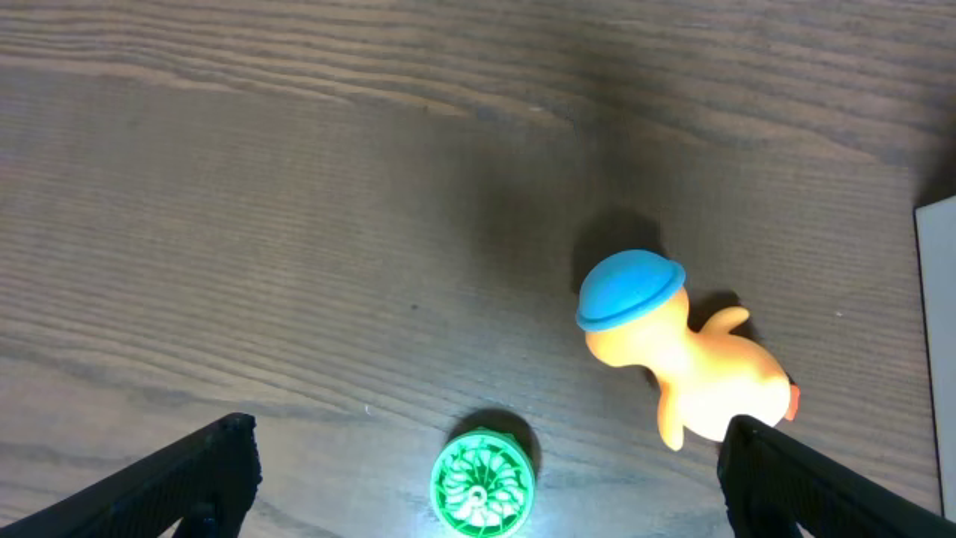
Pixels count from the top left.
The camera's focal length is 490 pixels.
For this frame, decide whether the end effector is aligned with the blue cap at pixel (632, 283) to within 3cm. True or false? False.
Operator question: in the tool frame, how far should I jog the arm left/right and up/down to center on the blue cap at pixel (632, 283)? Right 6.7cm, then down 2.7cm.
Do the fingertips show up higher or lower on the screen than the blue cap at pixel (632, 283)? Lower.
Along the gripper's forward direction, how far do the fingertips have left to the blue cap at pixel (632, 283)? About 11.8cm.
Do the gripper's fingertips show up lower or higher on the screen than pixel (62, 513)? Higher.
